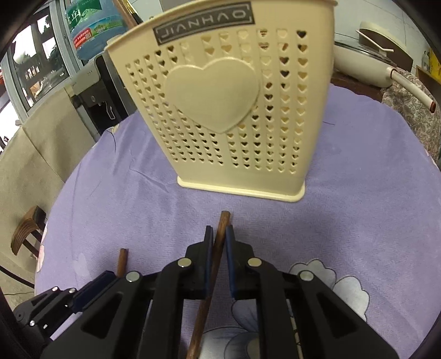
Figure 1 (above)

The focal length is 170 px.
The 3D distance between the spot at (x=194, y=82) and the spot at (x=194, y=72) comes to 7 mm.
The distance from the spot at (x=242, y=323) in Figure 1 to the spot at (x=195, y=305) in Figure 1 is 38 mm.
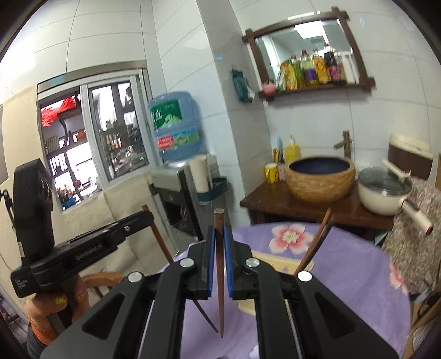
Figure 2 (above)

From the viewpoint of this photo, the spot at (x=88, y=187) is 839 mm away.
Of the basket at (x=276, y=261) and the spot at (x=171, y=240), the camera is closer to the basket at (x=276, y=261).
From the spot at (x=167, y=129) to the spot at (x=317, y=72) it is 889 mm.
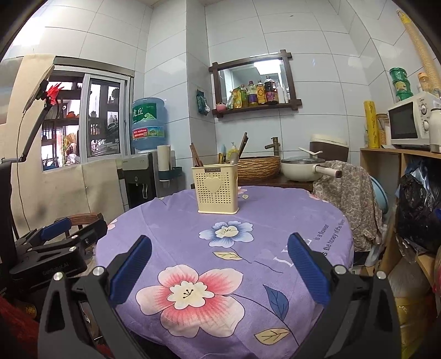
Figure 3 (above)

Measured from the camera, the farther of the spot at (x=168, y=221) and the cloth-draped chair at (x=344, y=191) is the cloth-draped chair at (x=344, y=191).
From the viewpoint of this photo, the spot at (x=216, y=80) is 1363 mm away.
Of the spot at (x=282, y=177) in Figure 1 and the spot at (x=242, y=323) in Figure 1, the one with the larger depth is the spot at (x=282, y=177) in Figure 1.
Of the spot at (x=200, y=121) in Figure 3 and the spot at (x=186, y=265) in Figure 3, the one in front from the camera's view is the spot at (x=186, y=265) in Figure 3.
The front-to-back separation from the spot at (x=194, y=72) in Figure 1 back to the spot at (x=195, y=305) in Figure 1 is 28 mm.
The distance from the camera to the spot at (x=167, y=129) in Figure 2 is 822 mm.
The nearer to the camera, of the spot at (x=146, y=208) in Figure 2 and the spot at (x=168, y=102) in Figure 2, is the spot at (x=146, y=208) in Figure 2.
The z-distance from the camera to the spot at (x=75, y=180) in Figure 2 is 783 mm.
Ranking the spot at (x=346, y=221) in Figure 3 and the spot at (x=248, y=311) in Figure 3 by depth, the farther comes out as the spot at (x=346, y=221) in Figure 3.
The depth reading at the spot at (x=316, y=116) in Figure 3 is 1119 mm.
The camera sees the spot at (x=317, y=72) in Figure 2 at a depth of 656 mm.
